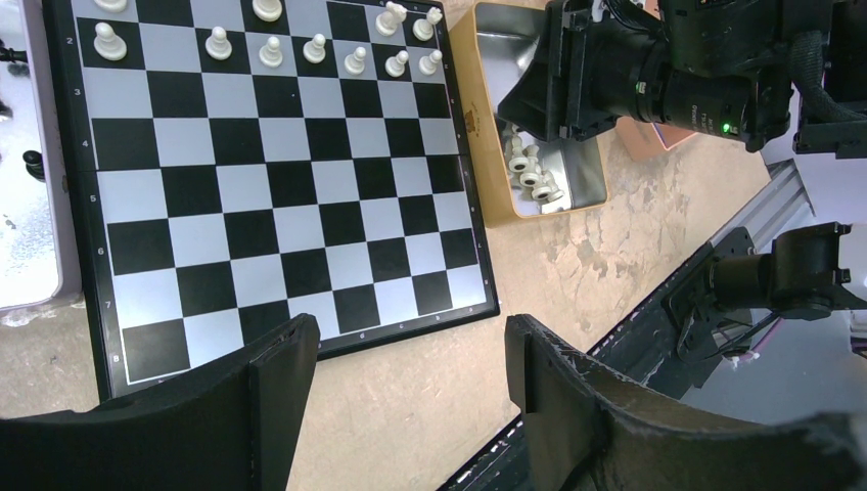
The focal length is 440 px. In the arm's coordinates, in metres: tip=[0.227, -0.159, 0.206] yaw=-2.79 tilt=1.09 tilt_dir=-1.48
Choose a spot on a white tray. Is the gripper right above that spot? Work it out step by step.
White tray: pixel (31, 235)
Spot straight below the gripper: (312, 330)
Error right in the picture ≈ -0.161 m
Error up in the picture ≈ 0.052 m
Picture right, in the arm's axes = (cos(yaw), sin(yaw)) = (cos(-2.79), sin(-2.79)) = (-0.939, -0.344)
Picture up, in the arm's axes = (-sin(yaw), cos(yaw)) = (0.344, -0.939)
Move = error right · picture right + error up · picture up = -0.161 · (-0.939, -0.344) + 0.052 · (0.344, -0.939) = (0.169, 0.007) m
New position = tip + move = (0.227, -0.159) + (0.169, 0.007) = (0.396, -0.152) m
Length of the move = √(0.169² + 0.007²) = 0.169 m
Lined up (within 0.02 m)? 0.169 ≥ 0.02, so no
